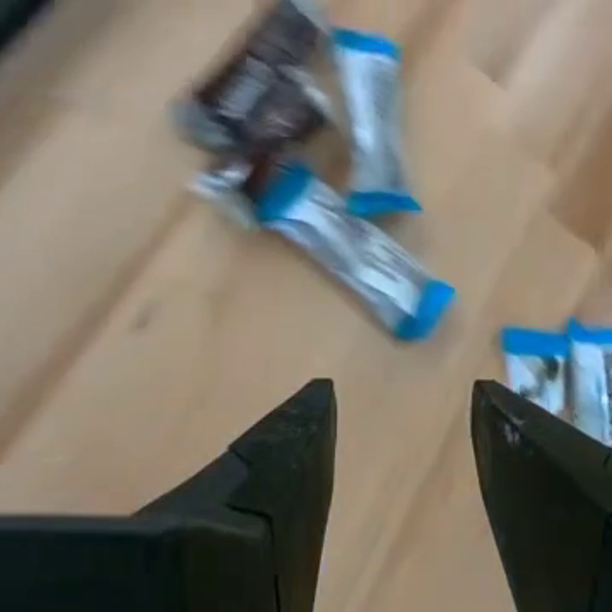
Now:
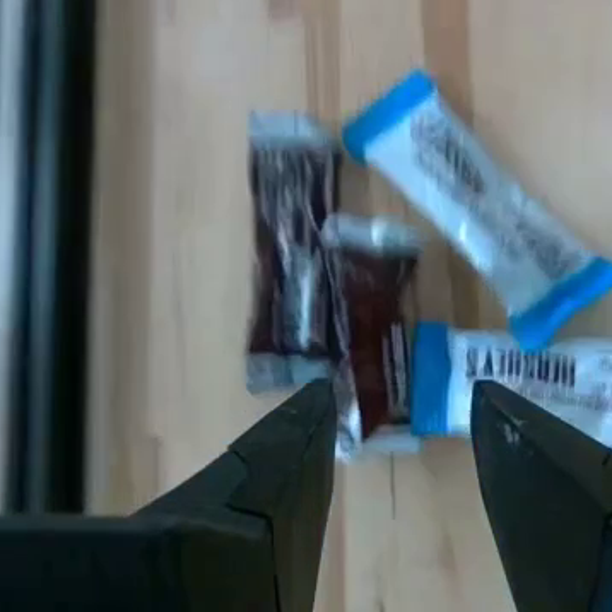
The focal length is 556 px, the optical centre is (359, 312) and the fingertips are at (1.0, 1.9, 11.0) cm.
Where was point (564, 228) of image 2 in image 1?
[408, 172]
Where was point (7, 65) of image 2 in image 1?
out of view
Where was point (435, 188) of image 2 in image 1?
[363, 96]
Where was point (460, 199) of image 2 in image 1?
[373, 110]
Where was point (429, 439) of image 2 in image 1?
[259, 228]
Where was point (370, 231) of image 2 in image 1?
[311, 90]
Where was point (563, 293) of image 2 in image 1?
[390, 197]
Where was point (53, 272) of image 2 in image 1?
out of view
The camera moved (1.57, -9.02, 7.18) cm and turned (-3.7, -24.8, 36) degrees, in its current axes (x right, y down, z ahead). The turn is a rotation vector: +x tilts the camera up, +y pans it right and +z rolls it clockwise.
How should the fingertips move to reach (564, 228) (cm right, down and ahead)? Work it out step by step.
In image 1: (408, 172)
Lens distortion: small
Corrected for the turn = (408, 172) rotated by (3.7, 24.8, -36) degrees = (540, 37)
Parallax in y = 37 - 228 = -191 px
Pixels from centre = 37 - 312 = -275 px
Depth = (focal length * move down - pixels from centre * move ahead) / parallax = (556 * (-9.02) - (-275) * 7.18) / (-191) = (-5015.12 - (-1974.5)) / (-191) = -3040.62 / (-191) = 15.9 cm
Right of the camera = (x - centre x) * depth / focal length = (564 - 359) * 15.9 / 556 = 5.9 cm
Down from the camera = (y - centre y) * depth / focal length = (228 - 312) * 15.9 / 556 = -2.4 cm
Offset = (right, down, depth) - fingertips = (5.9, -2.4, 15.9) - (1.0, 1.9, 11.0) = (4.9, -4.3, 4.9) cm
Between the fingers? no
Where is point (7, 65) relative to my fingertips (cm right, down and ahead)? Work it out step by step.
In image 1: out of view, so can't triangulate
Depth by eye ~ 21.4 cm
Right of the camera ~ -13.7 cm
Down from the camera ~ -9.6 cm
Offset = (right, down, depth) - fingertips = (-13.7, -9.6, 21.4) - (1.0, 1.9, 11.0) = (-14.7, -11.5, 10.4) cm
Between the fingers? no
